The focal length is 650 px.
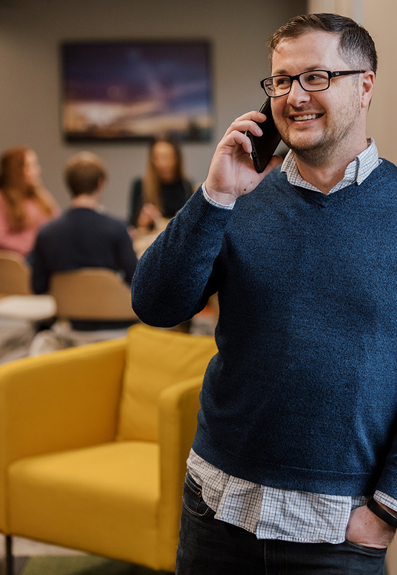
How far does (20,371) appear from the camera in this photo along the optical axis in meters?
2.08

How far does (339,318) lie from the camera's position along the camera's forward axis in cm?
101

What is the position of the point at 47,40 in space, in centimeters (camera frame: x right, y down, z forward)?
(-147, -241, 636)

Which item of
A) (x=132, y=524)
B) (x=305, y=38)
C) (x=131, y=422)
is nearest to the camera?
(x=305, y=38)

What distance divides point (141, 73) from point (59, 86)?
833 mm

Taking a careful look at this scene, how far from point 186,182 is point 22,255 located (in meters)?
1.69

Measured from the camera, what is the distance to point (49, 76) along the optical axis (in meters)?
6.48

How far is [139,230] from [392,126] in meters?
2.06

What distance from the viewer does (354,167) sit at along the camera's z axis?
105 centimetres

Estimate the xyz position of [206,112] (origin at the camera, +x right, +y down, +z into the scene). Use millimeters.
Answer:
(83, -1741, 6442)

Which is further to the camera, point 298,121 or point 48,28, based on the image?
point 48,28

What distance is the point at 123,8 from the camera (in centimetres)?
633

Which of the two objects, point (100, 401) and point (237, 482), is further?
point (100, 401)

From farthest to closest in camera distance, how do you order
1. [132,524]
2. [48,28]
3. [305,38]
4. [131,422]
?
[48,28], [131,422], [132,524], [305,38]

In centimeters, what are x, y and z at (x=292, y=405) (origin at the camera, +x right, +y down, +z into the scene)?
(15, 19, 104)

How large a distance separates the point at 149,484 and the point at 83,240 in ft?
5.13

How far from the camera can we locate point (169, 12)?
6301 millimetres

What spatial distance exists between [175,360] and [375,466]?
1.19m

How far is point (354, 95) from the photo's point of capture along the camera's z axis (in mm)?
1027

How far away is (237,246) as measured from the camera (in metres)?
1.08

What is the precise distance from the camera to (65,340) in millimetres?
3052

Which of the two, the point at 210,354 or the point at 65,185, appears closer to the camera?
the point at 210,354

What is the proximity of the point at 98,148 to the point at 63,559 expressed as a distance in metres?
4.95
